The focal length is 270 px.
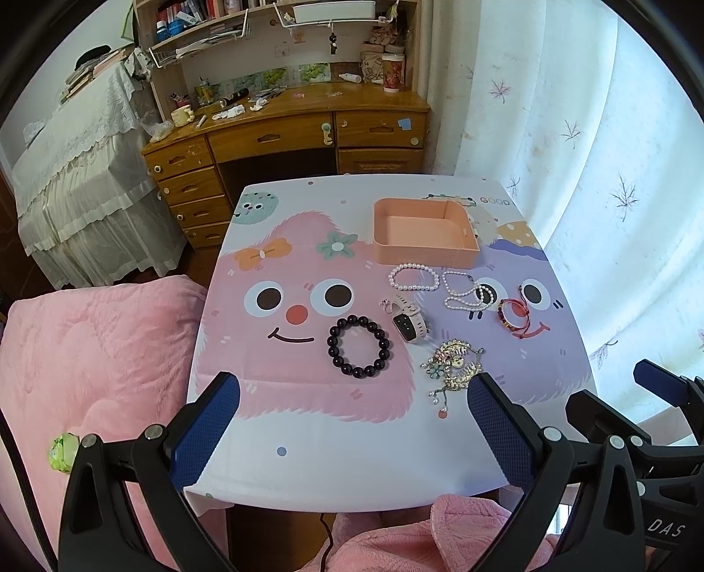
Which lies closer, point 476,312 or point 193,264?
point 476,312

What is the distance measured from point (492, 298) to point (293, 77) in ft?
4.546

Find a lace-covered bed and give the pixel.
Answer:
[75,176]

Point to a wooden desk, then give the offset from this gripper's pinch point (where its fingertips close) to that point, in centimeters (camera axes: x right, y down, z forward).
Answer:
(286,127), offset (-23.1, -65.1, 68.9)

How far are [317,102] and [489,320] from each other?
0.925 m

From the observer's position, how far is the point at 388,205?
0.494 meters

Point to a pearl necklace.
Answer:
(470,295)

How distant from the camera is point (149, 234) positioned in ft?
3.409

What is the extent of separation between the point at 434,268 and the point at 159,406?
0.647 meters

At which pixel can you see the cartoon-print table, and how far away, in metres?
[308,440], 0.309 metres

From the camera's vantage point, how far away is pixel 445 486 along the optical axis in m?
0.266

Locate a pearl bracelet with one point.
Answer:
(412, 277)

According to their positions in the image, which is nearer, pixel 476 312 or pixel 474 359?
pixel 474 359

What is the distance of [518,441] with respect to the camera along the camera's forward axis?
0.066 metres

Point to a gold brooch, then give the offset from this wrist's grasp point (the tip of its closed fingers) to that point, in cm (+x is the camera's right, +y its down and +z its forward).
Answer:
(451, 368), offset (14.1, 6.2, 22.2)

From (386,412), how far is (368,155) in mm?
926

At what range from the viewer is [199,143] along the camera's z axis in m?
0.812

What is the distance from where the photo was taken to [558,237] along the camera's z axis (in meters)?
0.405

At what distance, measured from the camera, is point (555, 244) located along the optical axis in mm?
420

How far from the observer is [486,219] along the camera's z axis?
51.7 centimetres

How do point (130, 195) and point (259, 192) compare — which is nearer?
point (259, 192)

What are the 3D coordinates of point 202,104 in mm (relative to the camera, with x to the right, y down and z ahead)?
(-776, -1015, 989)

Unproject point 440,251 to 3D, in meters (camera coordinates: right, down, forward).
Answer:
(0.144, -0.076, 0.414)
